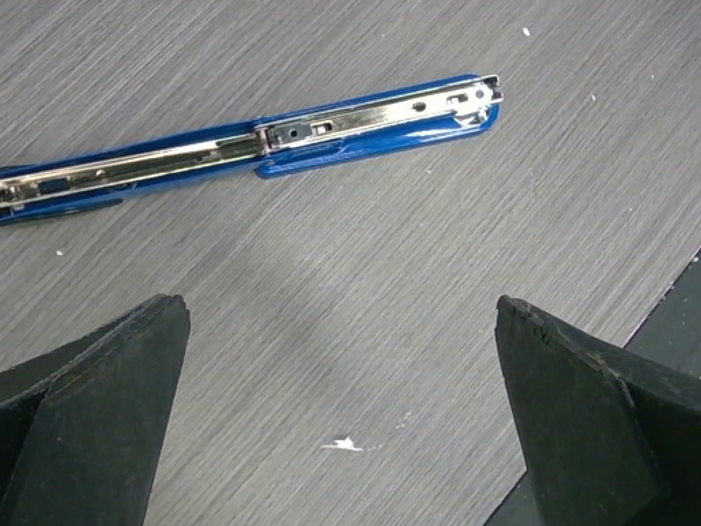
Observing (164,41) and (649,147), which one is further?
(649,147)

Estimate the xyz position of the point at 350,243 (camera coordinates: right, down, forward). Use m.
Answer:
(0.000, -0.012, 0.310)

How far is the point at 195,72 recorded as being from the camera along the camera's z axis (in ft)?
0.955

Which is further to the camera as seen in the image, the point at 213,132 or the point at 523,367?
the point at 213,132

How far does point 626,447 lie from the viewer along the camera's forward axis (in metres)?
0.082

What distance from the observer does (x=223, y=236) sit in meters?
0.295

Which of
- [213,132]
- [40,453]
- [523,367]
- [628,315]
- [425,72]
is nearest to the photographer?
[40,453]

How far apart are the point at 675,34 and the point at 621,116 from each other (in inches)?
2.97

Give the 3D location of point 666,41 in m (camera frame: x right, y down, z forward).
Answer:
(0.217, -0.152, 0.357)

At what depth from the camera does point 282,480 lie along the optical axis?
0.991ft

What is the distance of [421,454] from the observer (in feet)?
1.047

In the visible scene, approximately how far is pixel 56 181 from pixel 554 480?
0.247 metres

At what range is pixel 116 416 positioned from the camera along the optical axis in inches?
4.13

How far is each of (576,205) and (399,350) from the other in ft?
0.488

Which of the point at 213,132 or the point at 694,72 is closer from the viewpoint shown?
the point at 213,132

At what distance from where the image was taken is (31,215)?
0.254m

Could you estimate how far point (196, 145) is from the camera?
0.881ft

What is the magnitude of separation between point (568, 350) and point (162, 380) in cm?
9.2

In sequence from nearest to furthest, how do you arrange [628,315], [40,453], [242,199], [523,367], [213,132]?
[40,453] < [523,367] < [213,132] < [242,199] < [628,315]

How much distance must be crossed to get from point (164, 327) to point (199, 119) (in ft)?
0.622

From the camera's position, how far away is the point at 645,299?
353 millimetres

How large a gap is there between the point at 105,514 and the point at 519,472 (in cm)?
28.8

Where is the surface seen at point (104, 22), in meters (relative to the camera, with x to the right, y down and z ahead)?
(-0.133, -0.129, 0.281)
